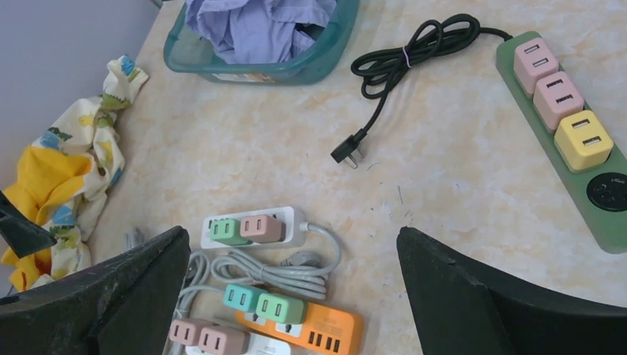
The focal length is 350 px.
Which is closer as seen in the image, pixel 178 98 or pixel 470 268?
pixel 470 268

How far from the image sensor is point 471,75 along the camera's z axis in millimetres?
451

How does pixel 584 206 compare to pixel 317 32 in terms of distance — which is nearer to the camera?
pixel 584 206

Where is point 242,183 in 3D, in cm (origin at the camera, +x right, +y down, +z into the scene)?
(-11.3, 0.9, 55.9)

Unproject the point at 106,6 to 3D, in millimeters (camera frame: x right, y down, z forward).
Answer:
(-493, -405, 824)

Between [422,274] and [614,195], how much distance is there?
304mm

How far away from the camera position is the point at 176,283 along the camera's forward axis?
13.4 centimetres

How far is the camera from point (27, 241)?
0.37m

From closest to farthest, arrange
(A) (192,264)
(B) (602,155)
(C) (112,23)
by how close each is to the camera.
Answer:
(B) (602,155)
(A) (192,264)
(C) (112,23)

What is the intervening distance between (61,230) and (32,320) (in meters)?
0.72

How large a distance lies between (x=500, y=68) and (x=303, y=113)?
0.27m

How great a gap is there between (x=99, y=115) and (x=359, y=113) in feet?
1.82

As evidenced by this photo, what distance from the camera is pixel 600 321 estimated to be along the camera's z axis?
0.05 m

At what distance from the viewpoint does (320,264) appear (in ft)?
1.45

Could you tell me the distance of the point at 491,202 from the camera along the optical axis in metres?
0.39

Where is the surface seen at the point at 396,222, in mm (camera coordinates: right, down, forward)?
(100, 54, 427)

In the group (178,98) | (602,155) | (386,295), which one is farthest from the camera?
(178,98)

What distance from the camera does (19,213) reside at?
0.37m

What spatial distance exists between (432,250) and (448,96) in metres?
0.39

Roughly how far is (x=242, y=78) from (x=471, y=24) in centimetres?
34.9

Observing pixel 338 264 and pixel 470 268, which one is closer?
pixel 470 268

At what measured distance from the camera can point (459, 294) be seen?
0.09m

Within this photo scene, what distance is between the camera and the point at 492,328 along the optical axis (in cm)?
7.8
